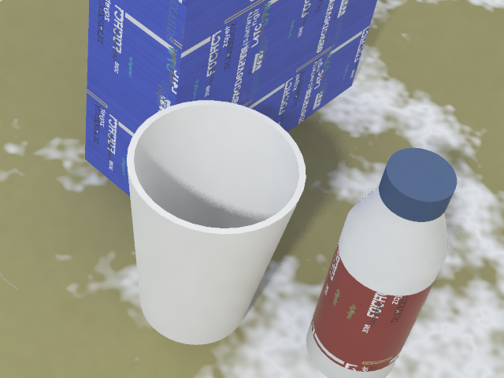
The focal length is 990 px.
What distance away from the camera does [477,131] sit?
0.629 metres

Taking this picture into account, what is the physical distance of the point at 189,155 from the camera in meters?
0.477

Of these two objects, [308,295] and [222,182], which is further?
[308,295]

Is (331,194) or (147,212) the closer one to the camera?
(147,212)

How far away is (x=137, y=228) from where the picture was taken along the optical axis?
44.3 cm

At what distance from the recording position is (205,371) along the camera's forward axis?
486 mm

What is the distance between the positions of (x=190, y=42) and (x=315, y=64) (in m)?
0.139

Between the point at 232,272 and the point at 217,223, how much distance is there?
2.87 inches

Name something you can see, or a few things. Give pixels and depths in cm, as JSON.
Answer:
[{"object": "cup", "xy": [210, 188], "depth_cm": 49.4}]

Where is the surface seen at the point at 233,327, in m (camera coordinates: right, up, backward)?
(-0.009, -0.069, -0.496)

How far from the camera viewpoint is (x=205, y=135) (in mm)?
471

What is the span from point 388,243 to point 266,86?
155 mm

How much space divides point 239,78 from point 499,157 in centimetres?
19.6

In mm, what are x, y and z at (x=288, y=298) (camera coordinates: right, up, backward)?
(19, -58, -522)

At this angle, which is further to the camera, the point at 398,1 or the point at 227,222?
the point at 398,1

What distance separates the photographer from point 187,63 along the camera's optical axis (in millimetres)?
460

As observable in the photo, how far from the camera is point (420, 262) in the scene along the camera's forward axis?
421mm

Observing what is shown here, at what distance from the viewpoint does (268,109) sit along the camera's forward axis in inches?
22.12
